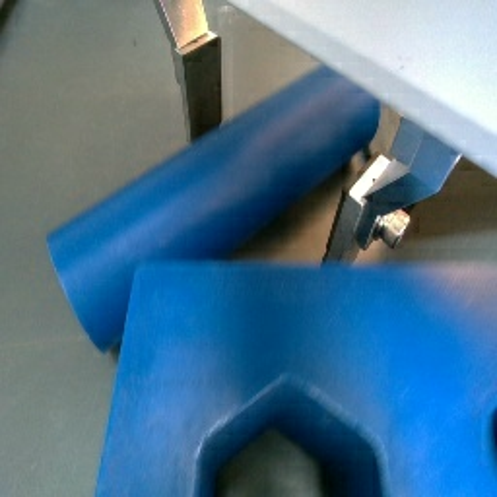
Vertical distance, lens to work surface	5 in.
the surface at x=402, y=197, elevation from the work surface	2 in.
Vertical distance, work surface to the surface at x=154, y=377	2 in.
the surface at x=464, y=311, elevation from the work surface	2 in.
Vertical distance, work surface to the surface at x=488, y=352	2 in.
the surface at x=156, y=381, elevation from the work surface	2 in.
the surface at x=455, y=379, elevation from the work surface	2 in.
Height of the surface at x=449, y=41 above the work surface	4 in.
